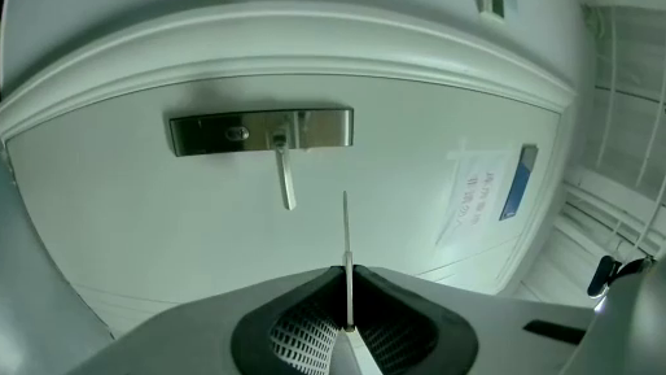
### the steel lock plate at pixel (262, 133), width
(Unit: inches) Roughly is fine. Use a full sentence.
Side to side, the width of the steel lock plate at pixel (262, 133) is about 3 inches.

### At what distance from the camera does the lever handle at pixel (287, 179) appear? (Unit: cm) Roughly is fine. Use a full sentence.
The range from the camera to the lever handle at pixel (287, 179) is 30 centimetres.

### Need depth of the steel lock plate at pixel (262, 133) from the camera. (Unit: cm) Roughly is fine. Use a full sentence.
In camera coordinates, the steel lock plate at pixel (262, 133) has a depth of 31 centimetres.

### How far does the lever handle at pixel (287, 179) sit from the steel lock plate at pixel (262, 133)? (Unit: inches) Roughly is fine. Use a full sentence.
The distance from the steel lock plate at pixel (262, 133) to the lever handle at pixel (287, 179) is 4 inches.

